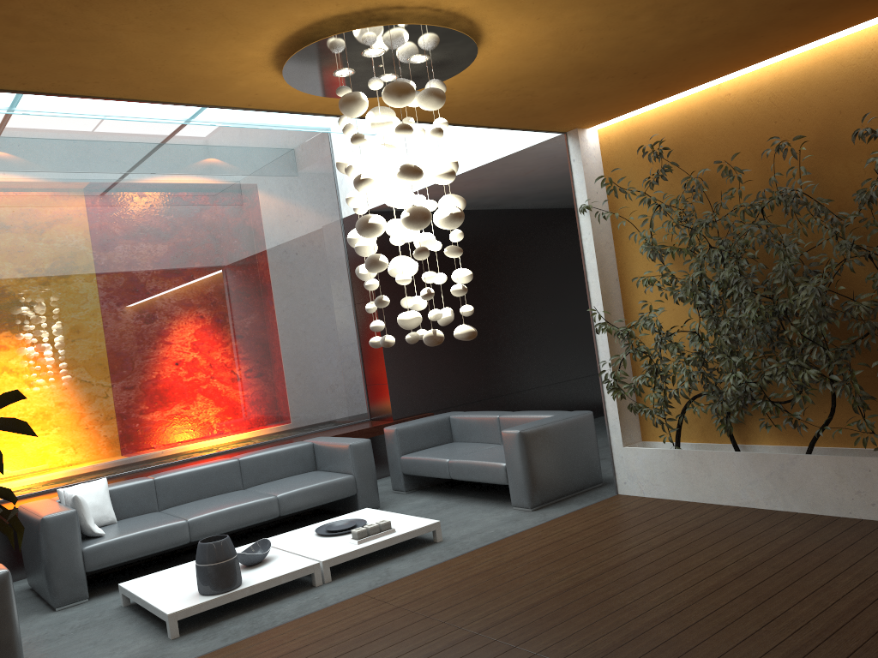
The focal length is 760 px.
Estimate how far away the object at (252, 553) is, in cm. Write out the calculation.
Edge pixels: (239, 562), (271, 543)
Actual span: about 25.1 cm
Span in the image = sqrt((271 - 239)^2 + (562 - 543)^2) = 37 px
Depth = focal length * actual span / span in the image = 760 * 25.1 / 37 = 515.6 cm
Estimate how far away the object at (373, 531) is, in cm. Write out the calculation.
Edge pixels: (351, 538), (391, 524)
Actual span: about 29.7 cm
Span in the image = sqrt((391 - 351)^2 + (538 - 524)^2) = 42 px
Depth = focal length * actual span / span in the image = 760 * 29.7 / 42 = 537.4 cm
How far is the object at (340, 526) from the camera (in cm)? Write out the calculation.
Edge pixels: (322, 528), (357, 520)
Actual span: about 27.2 cm
Span in the image = sqrt((357 - 322)^2 + (528 - 520)^2) = 36 px
Depth = focal length * actual span / span in the image = 760 * 27.2 / 36 = 574.2 cm
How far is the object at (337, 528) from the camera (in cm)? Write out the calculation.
Edge pixels: (316, 533), (366, 521)
Actual span: about 39.0 cm
Span in the image = sqrt((366 - 316)^2 + (533 - 521)^2) = 51 px
Depth = focal length * actual span / span in the image = 760 * 39.0 / 51 = 581.2 cm
